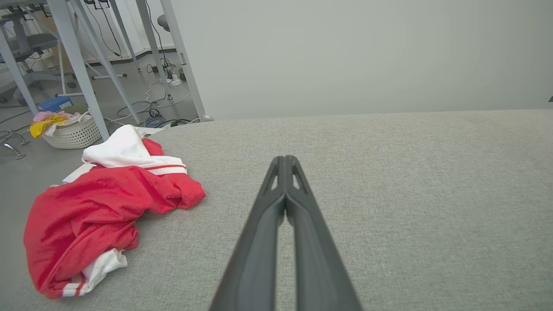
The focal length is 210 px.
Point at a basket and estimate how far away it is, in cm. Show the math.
Position in the image: (74, 136)
Edges: (66, 125), (78, 148)
Span in the image = sqrt((78 - 66)^2 + (148 - 125)^2) = 26 px
True span ≈ 12.6 cm
Distance = focal length * true span / span in the image = 210 * 12.6 / 26 = 101.8 cm
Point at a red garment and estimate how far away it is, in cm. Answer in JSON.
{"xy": [87, 211], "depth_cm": 22.9}
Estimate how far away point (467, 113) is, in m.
0.431
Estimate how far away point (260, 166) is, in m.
0.327
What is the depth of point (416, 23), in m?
0.520
